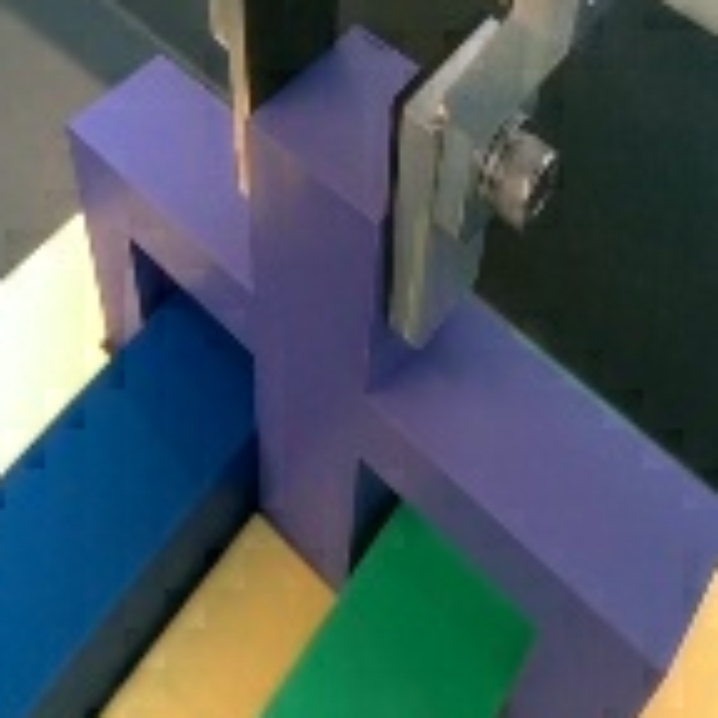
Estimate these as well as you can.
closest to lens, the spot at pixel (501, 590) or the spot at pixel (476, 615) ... The spot at pixel (501, 590).
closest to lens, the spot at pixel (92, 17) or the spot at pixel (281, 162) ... The spot at pixel (281, 162).
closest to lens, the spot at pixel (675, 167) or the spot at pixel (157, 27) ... The spot at pixel (675, 167).
